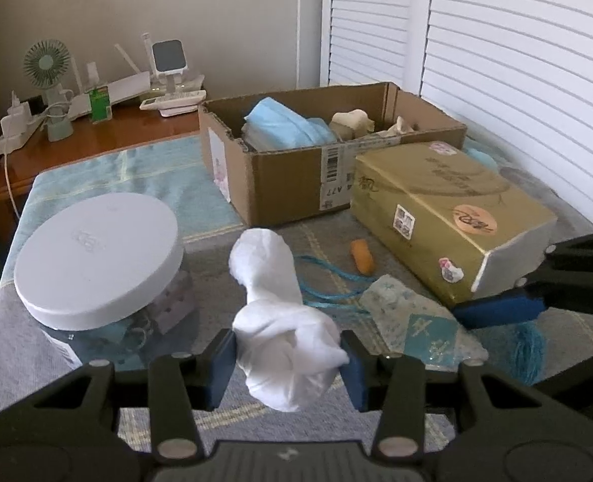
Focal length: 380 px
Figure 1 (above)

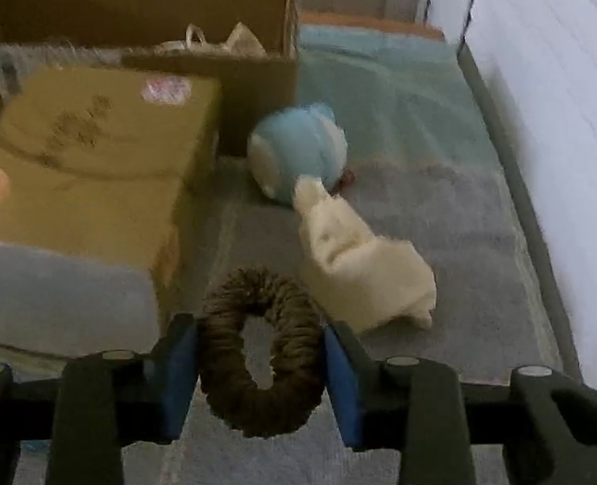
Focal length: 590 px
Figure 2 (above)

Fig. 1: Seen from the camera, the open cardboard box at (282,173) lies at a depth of 10.6in.
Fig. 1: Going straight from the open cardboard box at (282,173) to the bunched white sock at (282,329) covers 5.9in.
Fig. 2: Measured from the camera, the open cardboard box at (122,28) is 15.9in away.
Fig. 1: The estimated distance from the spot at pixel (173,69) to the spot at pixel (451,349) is 27.9in.
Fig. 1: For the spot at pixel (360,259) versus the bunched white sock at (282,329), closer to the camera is the bunched white sock at (282,329).
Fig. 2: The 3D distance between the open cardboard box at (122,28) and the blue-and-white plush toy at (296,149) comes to 8.2in.
